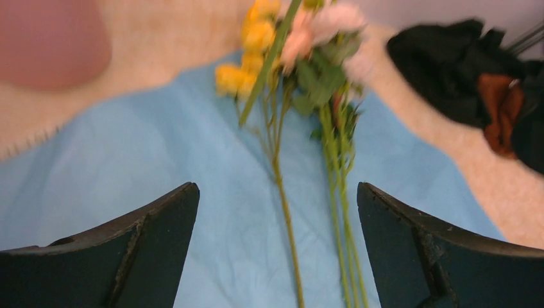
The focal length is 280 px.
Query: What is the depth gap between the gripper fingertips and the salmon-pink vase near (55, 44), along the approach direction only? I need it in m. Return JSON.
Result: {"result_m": 0.163}
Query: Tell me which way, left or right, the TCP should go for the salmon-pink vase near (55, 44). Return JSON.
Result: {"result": "left"}
